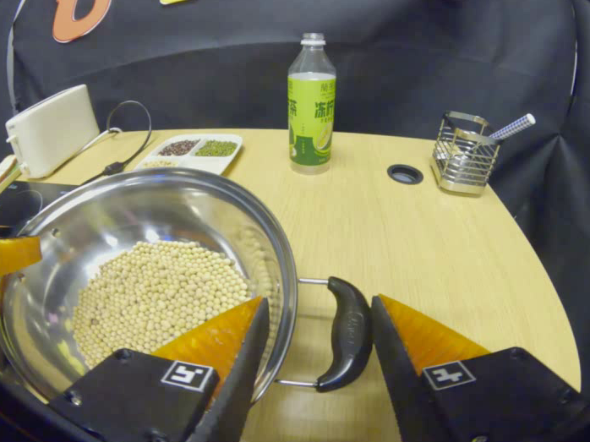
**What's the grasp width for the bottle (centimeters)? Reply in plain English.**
Around 6.1 cm across.

